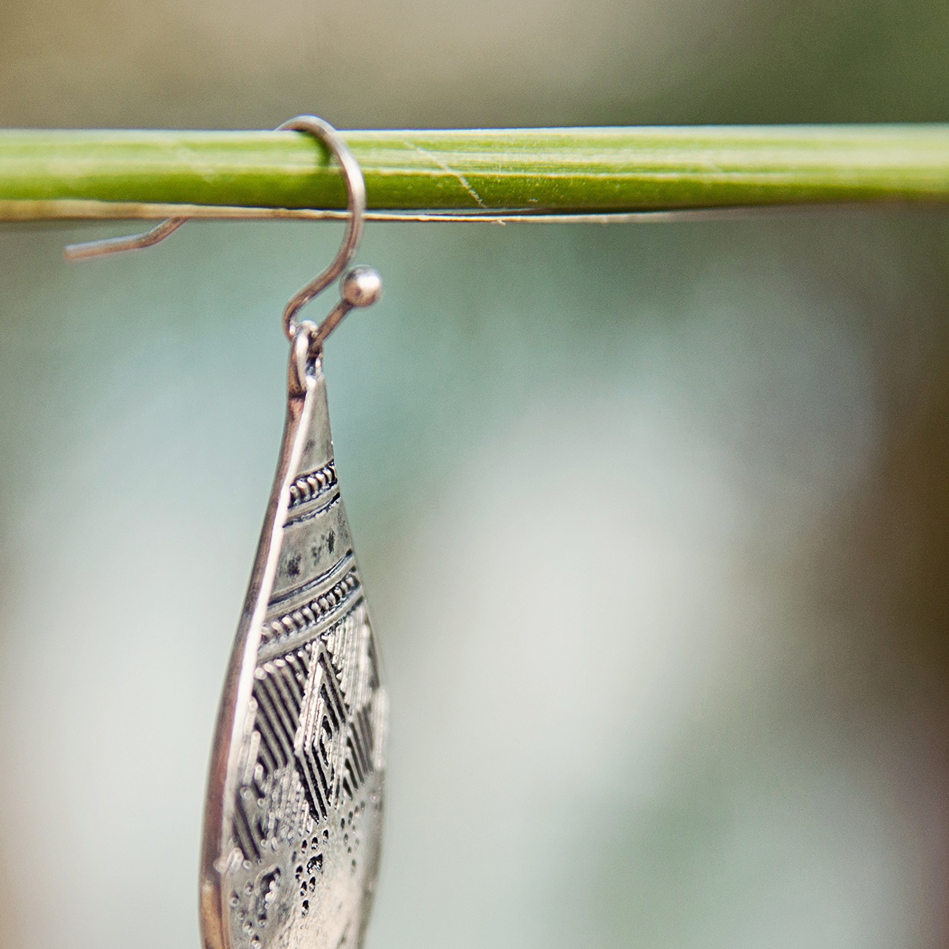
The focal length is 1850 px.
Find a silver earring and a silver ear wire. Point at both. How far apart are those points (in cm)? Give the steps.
Silver earring: pixel (295, 739), depth ≈ 10.7 cm
Silver ear wire: pixel (356, 211), depth ≈ 9.8 cm
Offset across the image ≈ 2.9 cm
Depth offset = 10.7 - 9.8 = 0.9 cm
Straight-line distance = √(offset across the image² + depth offset²) = √(2.9² + 0.9²) = 3.0 cm
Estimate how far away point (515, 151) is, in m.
0.101
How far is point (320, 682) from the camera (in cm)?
11.0
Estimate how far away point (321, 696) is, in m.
0.110
